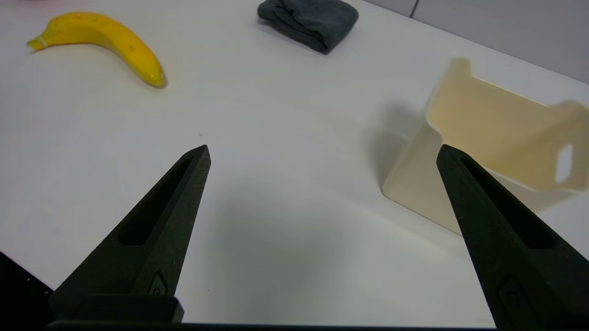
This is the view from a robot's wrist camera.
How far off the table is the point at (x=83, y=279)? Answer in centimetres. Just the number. 21.5
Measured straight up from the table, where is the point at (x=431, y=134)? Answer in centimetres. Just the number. 12.3
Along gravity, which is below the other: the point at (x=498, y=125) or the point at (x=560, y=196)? point at (x=498, y=125)
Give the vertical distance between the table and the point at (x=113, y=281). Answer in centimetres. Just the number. 21.5
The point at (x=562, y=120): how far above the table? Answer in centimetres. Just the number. 11.0
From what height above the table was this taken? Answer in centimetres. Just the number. 28.4
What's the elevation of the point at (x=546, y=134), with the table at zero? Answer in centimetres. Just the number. 9.2
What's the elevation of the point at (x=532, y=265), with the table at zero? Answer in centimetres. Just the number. 21.9
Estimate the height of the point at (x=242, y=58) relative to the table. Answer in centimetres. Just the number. 0.0
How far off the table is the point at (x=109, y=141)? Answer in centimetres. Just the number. 0.0
